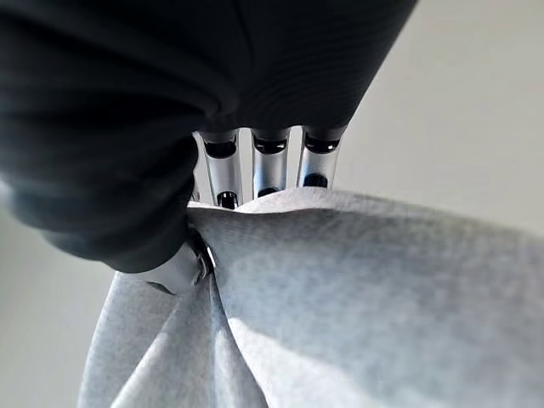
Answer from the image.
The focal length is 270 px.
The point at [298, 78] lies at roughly 7.3 centimeters from the camera.
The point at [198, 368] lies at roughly 10.7 centimeters from the camera.
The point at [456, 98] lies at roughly 46.7 centimeters from the camera.
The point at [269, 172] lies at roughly 14.3 centimeters from the camera.
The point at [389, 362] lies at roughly 7.2 centimeters from the camera.
